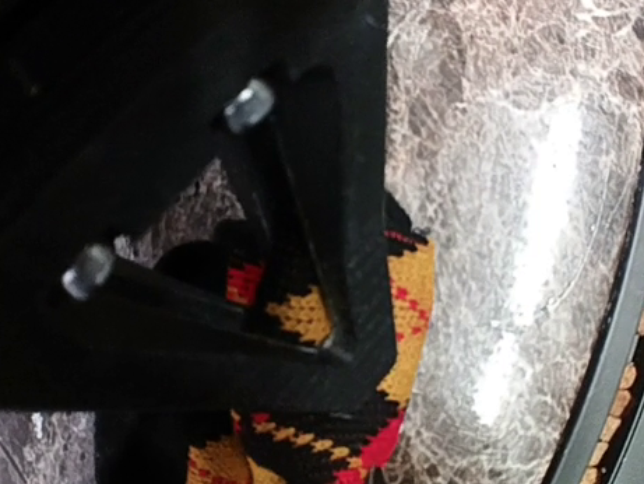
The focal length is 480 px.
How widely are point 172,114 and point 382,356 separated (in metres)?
0.060

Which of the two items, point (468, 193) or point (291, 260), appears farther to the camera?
point (468, 193)

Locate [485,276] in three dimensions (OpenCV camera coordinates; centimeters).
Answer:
(3.9, 0.8, 11.1)

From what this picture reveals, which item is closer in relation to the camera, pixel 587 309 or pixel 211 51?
pixel 211 51

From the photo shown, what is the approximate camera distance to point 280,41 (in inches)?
1.63

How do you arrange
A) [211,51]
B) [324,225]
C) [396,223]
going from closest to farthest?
1. [211,51]
2. [324,225]
3. [396,223]

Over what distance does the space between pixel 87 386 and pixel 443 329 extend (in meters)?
0.086

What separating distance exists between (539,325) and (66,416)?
131 mm

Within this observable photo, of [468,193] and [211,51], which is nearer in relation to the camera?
[211,51]

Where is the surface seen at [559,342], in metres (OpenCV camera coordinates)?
(0.058, 0.025, 0.107)

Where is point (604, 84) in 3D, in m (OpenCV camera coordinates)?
(0.078, -0.043, 0.112)

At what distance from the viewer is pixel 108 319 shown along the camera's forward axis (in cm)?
4.4

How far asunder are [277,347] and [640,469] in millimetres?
108

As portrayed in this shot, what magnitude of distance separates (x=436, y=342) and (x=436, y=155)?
4.5 cm

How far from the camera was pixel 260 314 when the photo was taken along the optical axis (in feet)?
0.260

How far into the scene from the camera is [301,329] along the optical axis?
77mm

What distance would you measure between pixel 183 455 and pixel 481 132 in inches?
4.19

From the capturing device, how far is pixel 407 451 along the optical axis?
0.356 feet

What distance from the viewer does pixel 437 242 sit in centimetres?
11.3

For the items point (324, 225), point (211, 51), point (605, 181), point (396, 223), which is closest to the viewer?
point (211, 51)

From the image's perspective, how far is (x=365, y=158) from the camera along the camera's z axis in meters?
0.060

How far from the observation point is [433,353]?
0.362 ft

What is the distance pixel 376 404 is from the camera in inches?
3.42
